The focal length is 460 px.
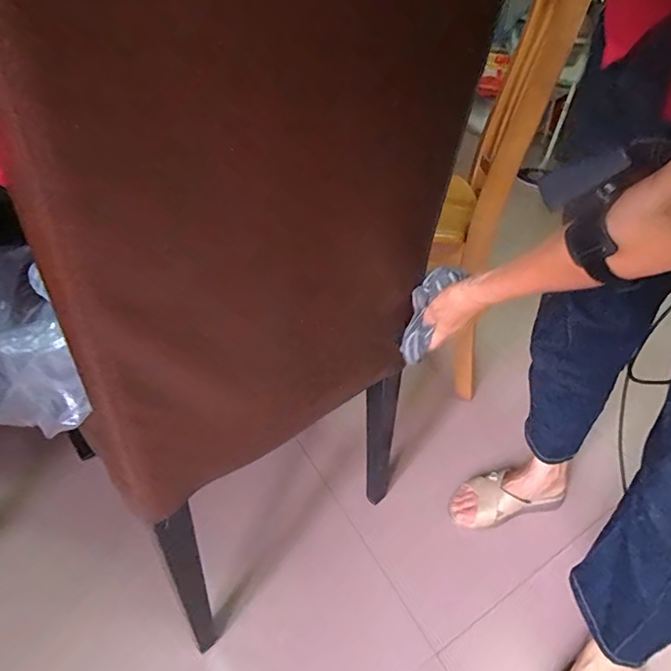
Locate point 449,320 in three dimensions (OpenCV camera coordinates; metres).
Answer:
(0.134, -0.019, 0.526)

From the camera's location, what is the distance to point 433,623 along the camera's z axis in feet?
2.318

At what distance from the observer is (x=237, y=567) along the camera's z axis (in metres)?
0.742

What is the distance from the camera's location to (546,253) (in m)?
0.385

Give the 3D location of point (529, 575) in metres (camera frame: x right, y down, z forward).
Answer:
(0.317, 0.389, 0.742)

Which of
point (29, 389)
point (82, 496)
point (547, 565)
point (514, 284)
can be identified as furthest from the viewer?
point (82, 496)

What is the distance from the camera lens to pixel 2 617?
73.4 centimetres

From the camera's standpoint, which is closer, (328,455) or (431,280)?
(431,280)

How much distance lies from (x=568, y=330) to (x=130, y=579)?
2.724ft

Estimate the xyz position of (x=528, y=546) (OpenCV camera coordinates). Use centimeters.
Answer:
(33.5, 36.4, 78.7)

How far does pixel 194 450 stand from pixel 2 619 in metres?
0.575

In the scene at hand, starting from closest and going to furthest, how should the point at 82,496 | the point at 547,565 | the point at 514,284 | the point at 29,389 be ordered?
the point at 514,284 → the point at 29,389 → the point at 547,565 → the point at 82,496

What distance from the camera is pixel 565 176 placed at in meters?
0.348

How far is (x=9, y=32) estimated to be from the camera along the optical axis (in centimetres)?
21.9

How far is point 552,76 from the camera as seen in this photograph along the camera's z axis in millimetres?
629

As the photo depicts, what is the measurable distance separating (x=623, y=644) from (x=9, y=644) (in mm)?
848

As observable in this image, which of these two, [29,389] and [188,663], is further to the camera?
[188,663]

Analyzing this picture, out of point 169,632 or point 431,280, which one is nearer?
point 431,280

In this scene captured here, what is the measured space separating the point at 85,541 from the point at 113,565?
64 mm

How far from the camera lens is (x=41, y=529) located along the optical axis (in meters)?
0.806

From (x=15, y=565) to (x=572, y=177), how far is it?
0.943 meters

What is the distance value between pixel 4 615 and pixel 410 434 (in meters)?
0.721

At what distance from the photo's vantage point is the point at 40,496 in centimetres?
82.2
